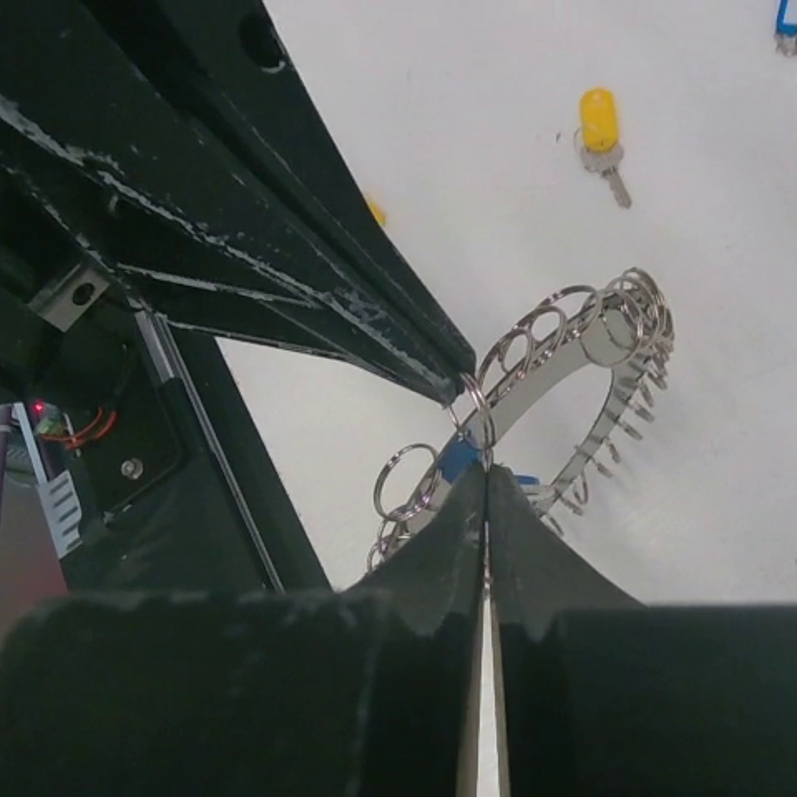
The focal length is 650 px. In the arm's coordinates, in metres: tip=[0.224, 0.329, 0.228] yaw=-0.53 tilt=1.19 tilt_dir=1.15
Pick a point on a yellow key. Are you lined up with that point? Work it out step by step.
Yellow key: at (596, 103)
Where the gripper would land if lowered vertically: (593, 550)
Error right in the picture ≈ 0.016 m
Error up in the picture ≈ 0.277 m
Picture right, in the arm's axes = (cos(yaw), sin(yaw)) = (cos(-0.53), sin(-0.53)) = (0.863, -0.506)
Picture up, in the arm's axes = (-sin(yaw), cos(yaw)) = (0.506, 0.863)
Move = error right × picture right + error up × picture up = 0.016 × (0.863, -0.506) + 0.277 × (0.506, 0.863) = (0.154, 0.231) m
Target = tip + move = (0.224, 0.329) + (0.154, 0.231) = (0.378, 0.560) m
Length of the move = √(0.154² + 0.231²) = 0.278 m
Lined up (within 0.02 m)? 0.278 ≥ 0.02, so no
